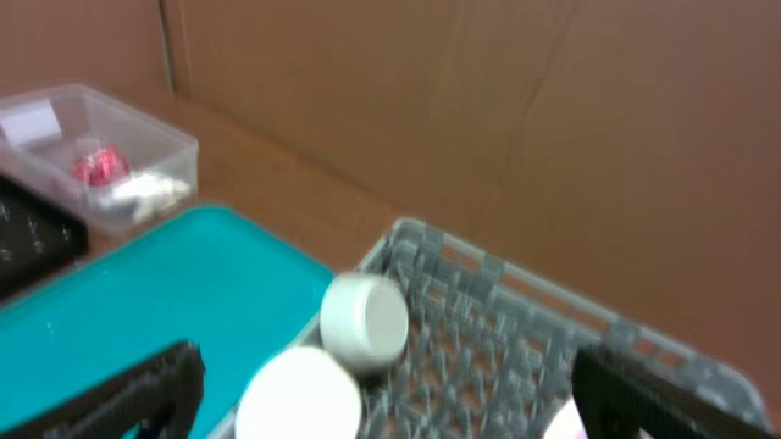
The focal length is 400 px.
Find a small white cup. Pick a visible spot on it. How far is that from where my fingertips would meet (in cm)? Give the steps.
Where the fingertips would meet: pixel (386, 362), depth ≈ 9.5 cm
Small white cup: pixel (364, 315), depth ≈ 41.7 cm
Forward = object depth - fingertip depth = 41.7 - 9.5 = 32.2 cm
Right of the fingertips ≈ -2.4 cm
Down from the fingertips ≈ 6.8 cm
Total distance = √(forward² + right² + down²) = √(32.2² + (-2.4)² + 6.8²) = 33.0 cm
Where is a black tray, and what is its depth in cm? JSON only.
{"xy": [42, 233], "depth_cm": 57.2}
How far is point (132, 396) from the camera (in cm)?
6.9
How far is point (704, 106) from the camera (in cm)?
46.5
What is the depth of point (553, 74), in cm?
53.5
